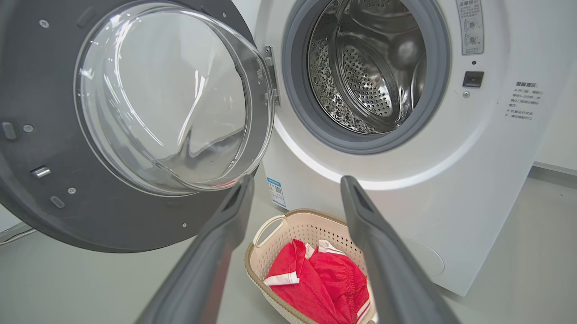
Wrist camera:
Estimate depth: the surface at (100, 49).
9.3 inches

Tell me how far into the scene the surface at (200, 51) sits, measured from the camera.
12.6 inches

What's the depth of the surface at (355, 95) in this frame?
30.4 inches

Looking at this photo, is the surface at (261, 215) or the surface at (452, 235) farther from where the picture was taken?
the surface at (261, 215)

the surface at (277, 272) further from lens than the surface at (165, 239)
yep

Kindly provide the distance between the surface at (100, 49) and the surface at (200, 51).
4.9 inches

